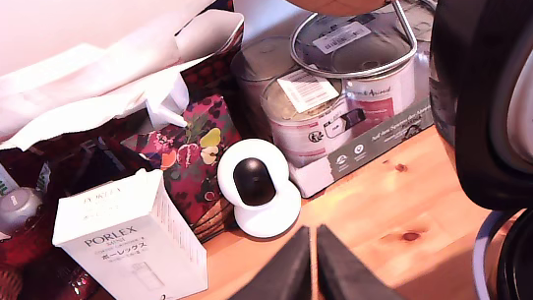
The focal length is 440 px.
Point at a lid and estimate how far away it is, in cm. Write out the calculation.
Pixel: (264, 60)
Endpoints: (231, 66), (289, 54)
Size in pixels = √((289 - 231)² + (66 - 54)²) = 59 px
True size ≈ 7.6 cm
Distance from the camera = focal length · true size / size in pixels = 440 · 7.6 / 59 = 56.7 cm
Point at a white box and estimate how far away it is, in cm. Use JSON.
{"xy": [121, 229], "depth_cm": 41.3}
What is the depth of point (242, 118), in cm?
59.7
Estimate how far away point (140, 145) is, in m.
0.483
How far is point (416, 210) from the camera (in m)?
0.517
